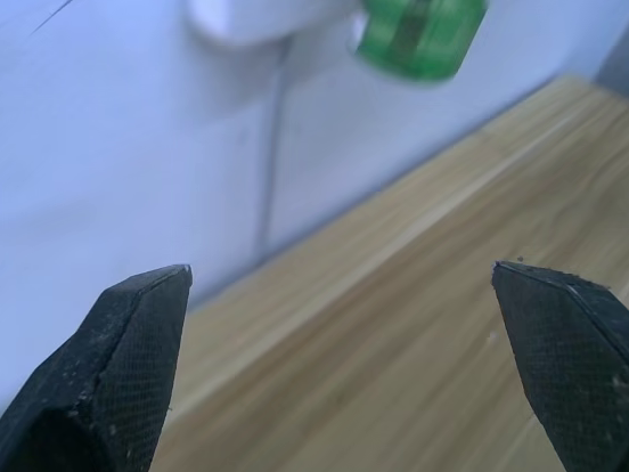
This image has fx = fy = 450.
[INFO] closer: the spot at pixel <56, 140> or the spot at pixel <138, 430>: the spot at pixel <138, 430>
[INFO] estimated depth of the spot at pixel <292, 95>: 24 centimeters
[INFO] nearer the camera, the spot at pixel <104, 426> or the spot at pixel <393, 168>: the spot at pixel <104, 426>
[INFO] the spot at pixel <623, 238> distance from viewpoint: 38 centimeters
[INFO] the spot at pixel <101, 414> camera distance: 6 centimeters
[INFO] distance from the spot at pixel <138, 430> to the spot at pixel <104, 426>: 1 centimeter
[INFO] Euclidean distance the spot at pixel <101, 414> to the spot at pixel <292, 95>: 21 centimeters
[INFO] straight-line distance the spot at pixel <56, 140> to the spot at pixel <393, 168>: 30 centimeters
